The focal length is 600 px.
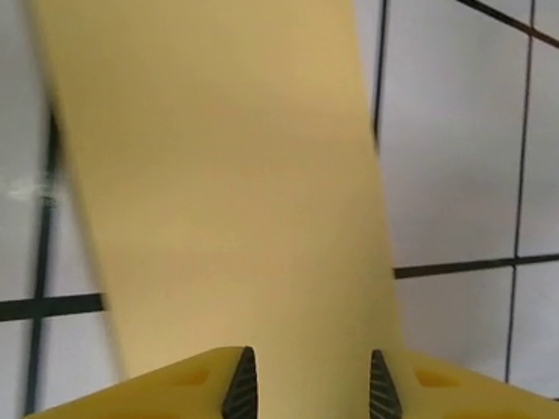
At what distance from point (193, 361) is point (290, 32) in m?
0.101

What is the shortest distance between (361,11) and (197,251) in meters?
0.088

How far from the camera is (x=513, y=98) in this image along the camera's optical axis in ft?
0.793

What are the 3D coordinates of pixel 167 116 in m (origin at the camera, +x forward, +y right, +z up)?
(0.137, -0.026, 0.022)

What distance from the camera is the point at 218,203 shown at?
149mm

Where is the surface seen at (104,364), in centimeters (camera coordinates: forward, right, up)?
(13.3, -3.8, -3.3)

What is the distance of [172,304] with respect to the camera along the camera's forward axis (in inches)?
5.63

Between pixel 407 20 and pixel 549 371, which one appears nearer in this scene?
pixel 407 20

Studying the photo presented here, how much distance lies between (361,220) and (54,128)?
0.321 feet

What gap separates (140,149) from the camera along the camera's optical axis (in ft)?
0.437

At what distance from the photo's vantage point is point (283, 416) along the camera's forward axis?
0.560ft

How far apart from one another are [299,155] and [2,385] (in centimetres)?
8.9

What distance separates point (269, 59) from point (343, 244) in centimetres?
6.0

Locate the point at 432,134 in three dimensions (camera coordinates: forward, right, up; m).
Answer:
(0.205, 0.054, 0.026)

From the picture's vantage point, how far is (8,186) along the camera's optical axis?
0.116m

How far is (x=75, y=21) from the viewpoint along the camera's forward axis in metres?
0.120

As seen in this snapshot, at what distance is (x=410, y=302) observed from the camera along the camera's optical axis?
8.11 inches

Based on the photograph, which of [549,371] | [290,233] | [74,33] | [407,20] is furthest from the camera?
[549,371]

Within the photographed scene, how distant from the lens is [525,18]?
0.243m

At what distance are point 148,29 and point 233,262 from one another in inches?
2.39

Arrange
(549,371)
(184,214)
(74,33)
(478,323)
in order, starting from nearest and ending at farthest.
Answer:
1. (74,33)
2. (184,214)
3. (478,323)
4. (549,371)

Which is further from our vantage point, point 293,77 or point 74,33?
point 293,77

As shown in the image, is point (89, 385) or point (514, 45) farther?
point (514, 45)
